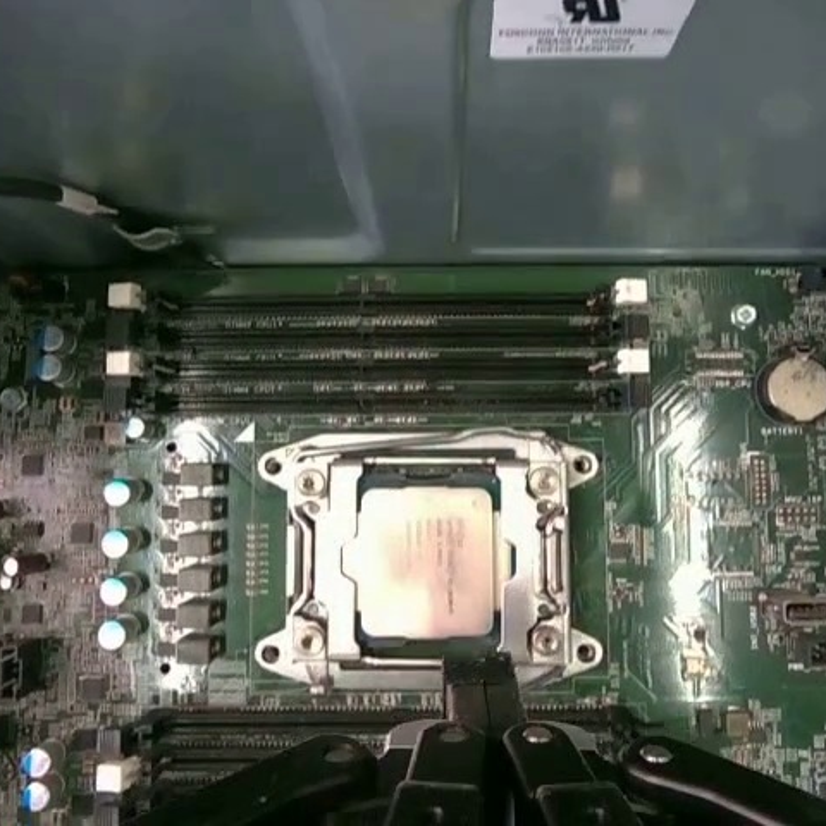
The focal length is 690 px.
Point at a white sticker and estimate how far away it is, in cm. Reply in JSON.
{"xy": [534, 30], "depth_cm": 10.8}
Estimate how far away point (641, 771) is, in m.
0.101
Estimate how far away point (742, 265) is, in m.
0.215
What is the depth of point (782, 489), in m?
0.208
